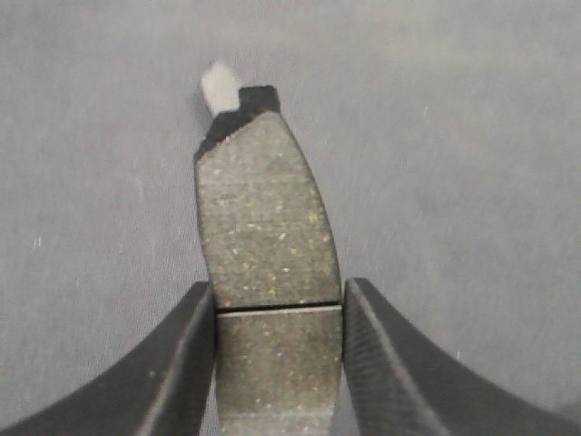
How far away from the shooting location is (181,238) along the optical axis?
1.058 feet

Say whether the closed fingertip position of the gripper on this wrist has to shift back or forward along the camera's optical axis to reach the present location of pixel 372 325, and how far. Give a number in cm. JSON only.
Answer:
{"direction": "back", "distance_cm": 2.9}

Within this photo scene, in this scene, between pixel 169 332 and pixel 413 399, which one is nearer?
pixel 413 399

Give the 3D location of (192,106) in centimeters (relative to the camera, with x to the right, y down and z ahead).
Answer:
(-7.3, -7.5, 36.5)

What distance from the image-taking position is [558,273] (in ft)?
1.06

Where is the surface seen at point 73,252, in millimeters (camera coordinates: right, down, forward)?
(-145, 38, 316)

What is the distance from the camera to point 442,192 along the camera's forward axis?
343 mm

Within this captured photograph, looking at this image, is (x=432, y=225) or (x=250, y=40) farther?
(x=250, y=40)

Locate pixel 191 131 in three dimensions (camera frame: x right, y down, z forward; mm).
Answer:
(-72, -54, 356)

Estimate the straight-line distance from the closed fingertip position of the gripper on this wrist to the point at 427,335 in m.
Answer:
0.22

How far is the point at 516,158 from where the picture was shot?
0.36 metres

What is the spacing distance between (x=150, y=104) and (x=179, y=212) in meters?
0.10

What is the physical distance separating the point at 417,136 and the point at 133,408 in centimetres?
33.3

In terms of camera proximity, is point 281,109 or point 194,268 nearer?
point 194,268

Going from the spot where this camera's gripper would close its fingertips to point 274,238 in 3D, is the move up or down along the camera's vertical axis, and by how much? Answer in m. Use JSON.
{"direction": "up", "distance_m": 0.020}

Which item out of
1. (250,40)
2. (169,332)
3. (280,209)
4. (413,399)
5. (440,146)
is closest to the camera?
(413,399)

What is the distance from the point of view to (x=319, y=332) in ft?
0.38

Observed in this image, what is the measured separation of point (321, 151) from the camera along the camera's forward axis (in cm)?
35.3

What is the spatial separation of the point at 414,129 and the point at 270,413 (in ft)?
0.95

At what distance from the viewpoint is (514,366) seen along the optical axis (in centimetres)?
29.9

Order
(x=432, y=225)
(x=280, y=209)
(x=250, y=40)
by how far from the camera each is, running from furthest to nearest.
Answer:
(x=250, y=40), (x=432, y=225), (x=280, y=209)

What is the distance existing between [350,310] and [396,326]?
1.7 centimetres

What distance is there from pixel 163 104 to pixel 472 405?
1.119 feet

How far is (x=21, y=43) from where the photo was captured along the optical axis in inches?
15.10

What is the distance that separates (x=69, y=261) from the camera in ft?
1.03

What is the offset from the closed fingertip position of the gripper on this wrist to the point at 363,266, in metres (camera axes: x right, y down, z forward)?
(0.058, 0.018, 0.199)

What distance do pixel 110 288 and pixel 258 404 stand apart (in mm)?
220
